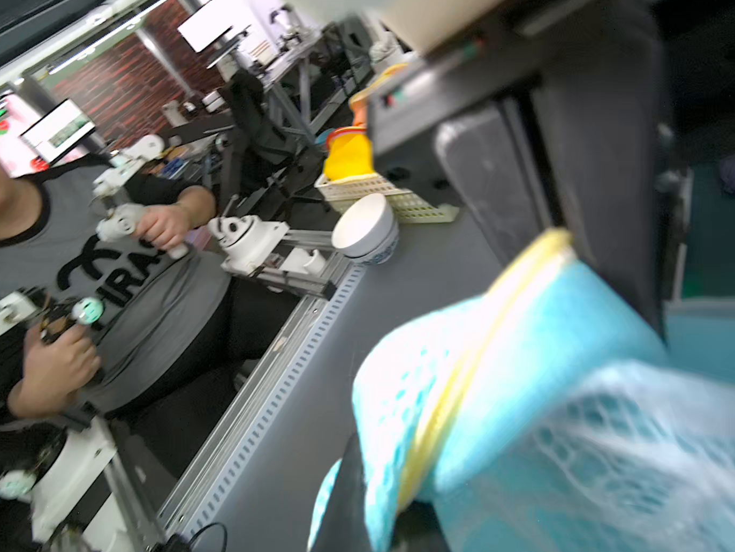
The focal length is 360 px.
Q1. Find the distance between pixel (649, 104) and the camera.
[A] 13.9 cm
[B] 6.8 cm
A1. B

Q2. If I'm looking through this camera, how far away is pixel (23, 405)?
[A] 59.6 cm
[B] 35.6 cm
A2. A

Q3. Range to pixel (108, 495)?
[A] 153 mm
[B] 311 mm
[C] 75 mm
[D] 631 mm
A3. D

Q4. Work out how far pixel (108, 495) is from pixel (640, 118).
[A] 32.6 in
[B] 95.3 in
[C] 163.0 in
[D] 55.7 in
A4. A

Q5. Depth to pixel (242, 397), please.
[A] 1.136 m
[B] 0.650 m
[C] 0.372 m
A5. B

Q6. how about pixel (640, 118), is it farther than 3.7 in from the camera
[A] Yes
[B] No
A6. B

